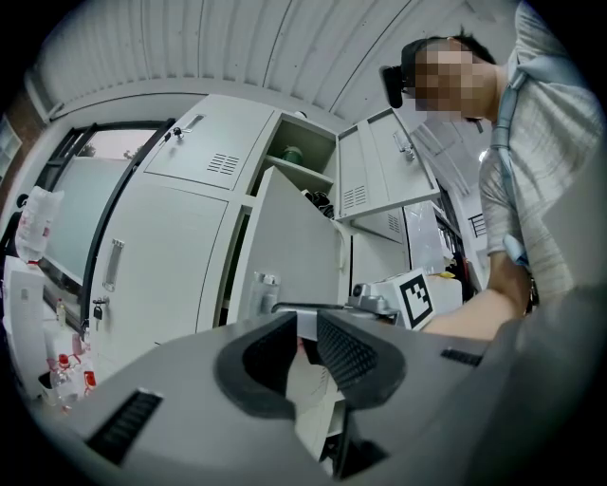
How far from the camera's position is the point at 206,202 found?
0.891 feet

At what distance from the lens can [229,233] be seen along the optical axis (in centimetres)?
27.5

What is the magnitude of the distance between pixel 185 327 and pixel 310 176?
531mm

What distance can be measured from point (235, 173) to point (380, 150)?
0.40 m

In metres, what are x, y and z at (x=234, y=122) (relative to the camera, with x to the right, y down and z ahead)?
(-0.221, -0.381, 0.352)

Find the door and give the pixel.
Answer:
(294,248)

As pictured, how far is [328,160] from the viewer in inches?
23.19

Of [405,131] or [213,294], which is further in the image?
[405,131]

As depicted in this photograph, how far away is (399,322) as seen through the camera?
4.98 inches

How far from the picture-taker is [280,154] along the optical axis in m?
0.56

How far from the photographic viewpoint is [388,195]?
29.7 cm

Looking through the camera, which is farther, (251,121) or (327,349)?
(251,121)

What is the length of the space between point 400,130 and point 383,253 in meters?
0.37

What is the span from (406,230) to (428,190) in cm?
38.4

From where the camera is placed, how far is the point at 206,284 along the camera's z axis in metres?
0.23

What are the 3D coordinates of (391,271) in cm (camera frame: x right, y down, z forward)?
(26.9, 9.2, 39.6)

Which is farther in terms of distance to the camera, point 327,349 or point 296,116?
point 296,116

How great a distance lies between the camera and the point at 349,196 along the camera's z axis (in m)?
0.39
